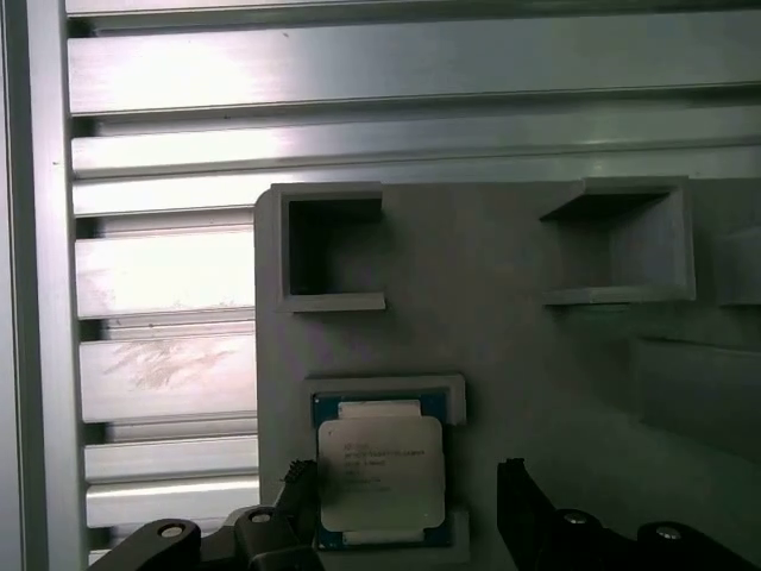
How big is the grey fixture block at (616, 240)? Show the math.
True span ≈ 4.7 cm
Edges: (556, 243), (691, 237)
Span in pixels = sqrt((691 - 556)^2 + (243 - 237)^2) = 135 px
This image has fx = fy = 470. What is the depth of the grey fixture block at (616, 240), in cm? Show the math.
Distance from the camera = focal length * true span / span in pixels = 470 * 4.7 / 135 = 16.4 cm
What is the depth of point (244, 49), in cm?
18.5
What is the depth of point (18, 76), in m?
0.18
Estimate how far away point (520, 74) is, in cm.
18.7
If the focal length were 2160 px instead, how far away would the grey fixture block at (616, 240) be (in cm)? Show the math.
Distance from the camera = focal length * true span / span in pixels = 2160 * 4.7 / 135 = 75.2 cm
